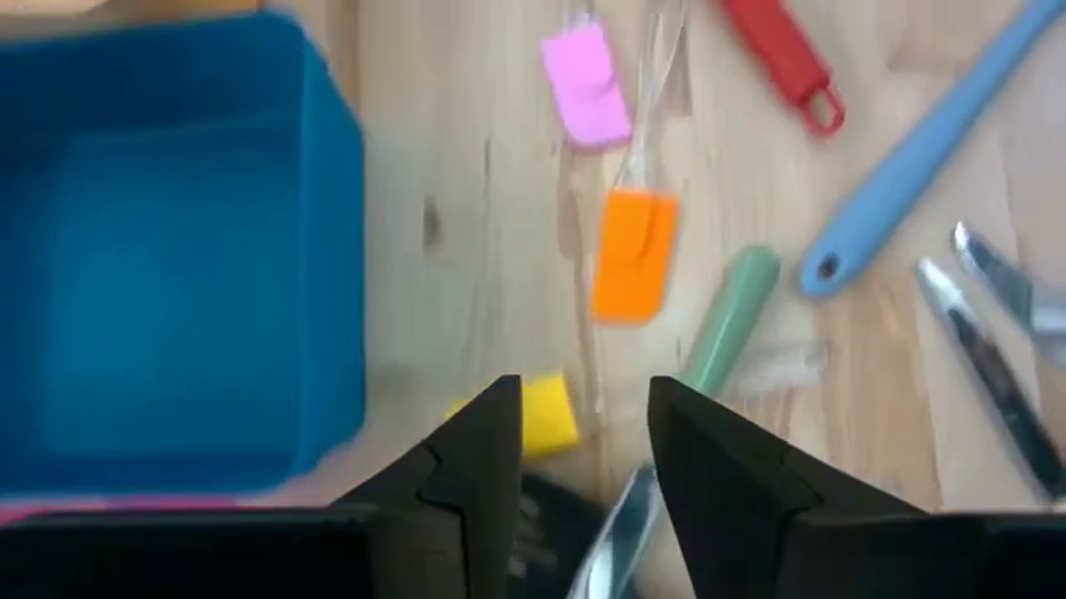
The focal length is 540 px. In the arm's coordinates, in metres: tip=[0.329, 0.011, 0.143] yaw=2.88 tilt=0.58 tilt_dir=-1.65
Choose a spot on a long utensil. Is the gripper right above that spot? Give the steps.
Long utensil: pixel (871, 213)
Going straight down, the gripper lands at: (597, 414)
Error right in the picture ≈ 0.119 m
Error up in the picture ≈ 0.083 m
Picture right, in the arm's axes = (cos(yaw), sin(yaw)) = (cos(2.88), sin(2.88)) = (-0.966, 0.259)
Picture up, in the arm's axes = (-sin(yaw), cos(yaw)) = (-0.259, -0.966)
Move = error right * picture right + error up * picture up = 0.119 * (-0.966, 0.259) + 0.083 * (-0.259, -0.966) = (-0.136, -0.049) m
Target = tip + move = (0.329, 0.011) + (-0.136, -0.049) = (0.193, -0.038) m
Length of the move = sqrt((-0.136)^2 + (-0.049)^2) = 0.145 m
Lined up (within 0.02 m)? 0.145 >= 0.02, so no
